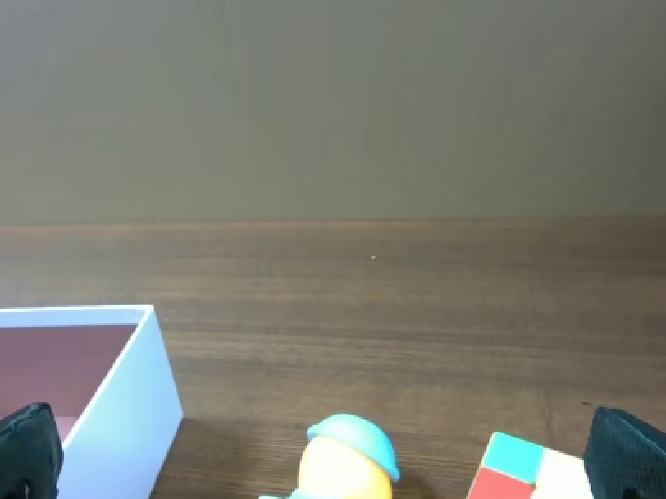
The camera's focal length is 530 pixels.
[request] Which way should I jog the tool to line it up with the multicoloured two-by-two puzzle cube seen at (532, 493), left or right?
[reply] Right
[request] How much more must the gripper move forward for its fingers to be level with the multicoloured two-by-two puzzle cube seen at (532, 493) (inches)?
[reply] 3.7 in
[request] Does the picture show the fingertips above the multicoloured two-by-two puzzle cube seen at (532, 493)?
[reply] Yes
